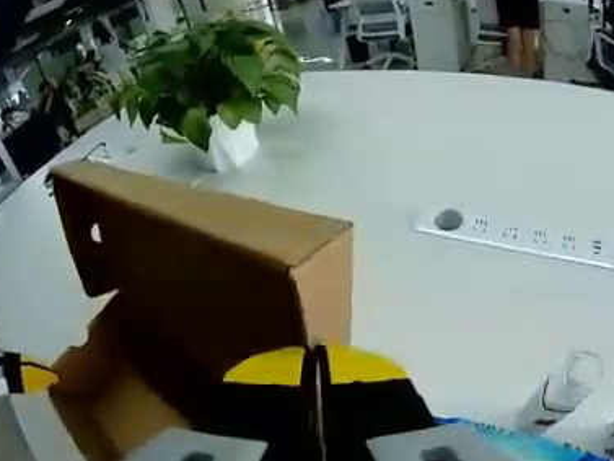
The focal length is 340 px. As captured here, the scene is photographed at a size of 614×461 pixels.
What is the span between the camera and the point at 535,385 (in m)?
0.24

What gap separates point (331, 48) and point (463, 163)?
426.9 centimetres

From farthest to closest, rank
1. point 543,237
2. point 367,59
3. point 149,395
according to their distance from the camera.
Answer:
point 367,59, point 543,237, point 149,395

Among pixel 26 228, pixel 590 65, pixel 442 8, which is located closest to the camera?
pixel 26 228

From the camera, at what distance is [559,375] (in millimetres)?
166

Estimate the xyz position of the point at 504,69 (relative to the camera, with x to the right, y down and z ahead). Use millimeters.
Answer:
(1624, -1288, 2248)

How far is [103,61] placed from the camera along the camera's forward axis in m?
4.58

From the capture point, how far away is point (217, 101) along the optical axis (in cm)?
54.9

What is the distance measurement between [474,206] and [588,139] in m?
0.32

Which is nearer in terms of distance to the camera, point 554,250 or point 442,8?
point 554,250

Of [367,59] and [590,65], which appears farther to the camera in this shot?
[367,59]

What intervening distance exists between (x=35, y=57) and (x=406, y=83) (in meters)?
6.17

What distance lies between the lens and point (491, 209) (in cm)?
42.3

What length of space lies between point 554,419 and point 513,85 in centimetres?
78.5

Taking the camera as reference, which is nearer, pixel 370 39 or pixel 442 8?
pixel 442 8

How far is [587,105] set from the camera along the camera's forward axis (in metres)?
0.54

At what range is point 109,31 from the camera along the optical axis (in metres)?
4.46

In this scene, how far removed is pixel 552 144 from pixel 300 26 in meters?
5.18

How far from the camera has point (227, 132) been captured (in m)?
0.63

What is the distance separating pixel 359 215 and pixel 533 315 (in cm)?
27.5

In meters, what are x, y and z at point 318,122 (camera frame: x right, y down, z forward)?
(0.025, -0.242, 0.748)

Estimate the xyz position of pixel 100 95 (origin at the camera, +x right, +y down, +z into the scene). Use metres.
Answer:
(-3.619, -2.241, 4.826)

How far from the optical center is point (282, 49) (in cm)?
58.8
